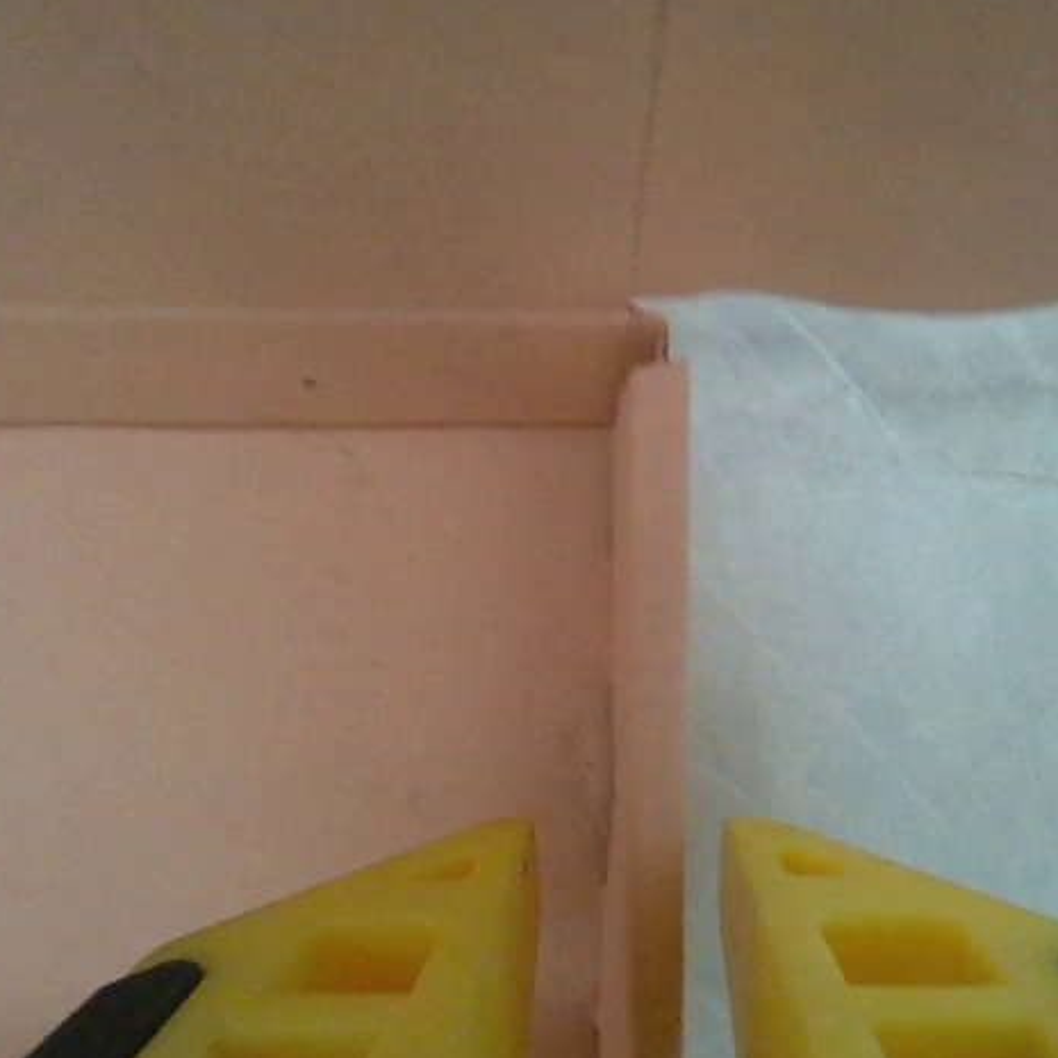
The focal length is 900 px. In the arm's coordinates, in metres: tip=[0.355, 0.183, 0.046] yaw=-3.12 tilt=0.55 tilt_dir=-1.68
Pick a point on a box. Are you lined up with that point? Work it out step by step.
Box: pixel (240, 617)
Where the gripper would land: (629, 865)
Offset right in the picture ≈ -0.051 m
Offset up in the picture ≈ 0.026 m
Picture right, in the arm's axes = (cos(yaw), sin(yaw)) = (cos(-3.12), sin(-3.12)) = (-1.000, -0.022)
Picture up, in the arm's axes = (-sin(yaw), cos(yaw)) = (0.022, -1.000)
Move = offset right × picture right + offset up × picture up = -0.051 × (-1.000, -0.022) + 0.026 × (0.022, -1.000) = (0.052, -0.025) m
Goal = tip + move = (0.355, 0.183) + (0.052, -0.025) = (0.407, 0.158) m
Distance to move = √(0.052² + (-0.025)²) = 0.058 m
Lined up (within 0.02 m)? 0.058 ≥ 0.02, so no
